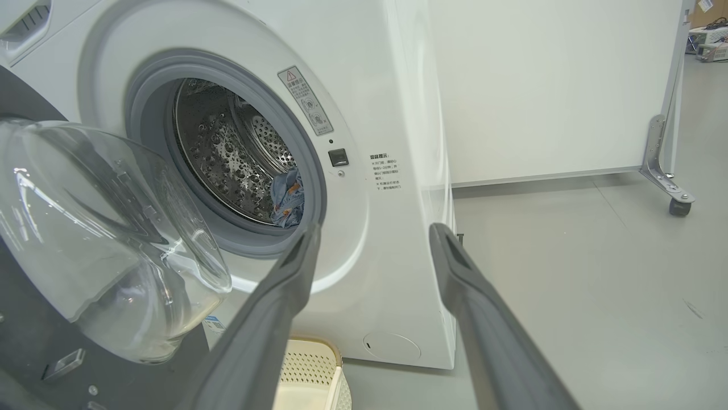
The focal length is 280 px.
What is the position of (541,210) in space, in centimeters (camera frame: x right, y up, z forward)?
(54.5, -2.9, 83.4)

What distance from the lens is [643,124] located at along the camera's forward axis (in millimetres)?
717

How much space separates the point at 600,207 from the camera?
2.559 ft

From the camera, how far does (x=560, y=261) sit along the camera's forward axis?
0.665 metres

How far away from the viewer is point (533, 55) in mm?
693

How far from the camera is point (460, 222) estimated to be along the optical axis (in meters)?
0.884

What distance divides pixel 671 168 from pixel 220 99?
123.1 centimetres

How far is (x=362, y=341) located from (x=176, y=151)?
0.467 meters

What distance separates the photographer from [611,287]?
573 millimetres

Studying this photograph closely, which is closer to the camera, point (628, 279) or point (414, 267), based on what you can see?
point (414, 267)

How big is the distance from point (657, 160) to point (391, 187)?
0.919 meters

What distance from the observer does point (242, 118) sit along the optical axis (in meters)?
0.729

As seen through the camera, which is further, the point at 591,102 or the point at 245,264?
the point at 591,102

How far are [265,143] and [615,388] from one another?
889 millimetres

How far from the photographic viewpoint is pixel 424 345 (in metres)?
0.470

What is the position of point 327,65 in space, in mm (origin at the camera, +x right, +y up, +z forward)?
(-31, 128, 263)

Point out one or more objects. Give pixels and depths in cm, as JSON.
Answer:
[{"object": "steel drum", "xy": [227, 154], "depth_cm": 69.3}]

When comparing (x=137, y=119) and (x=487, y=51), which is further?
(x=487, y=51)
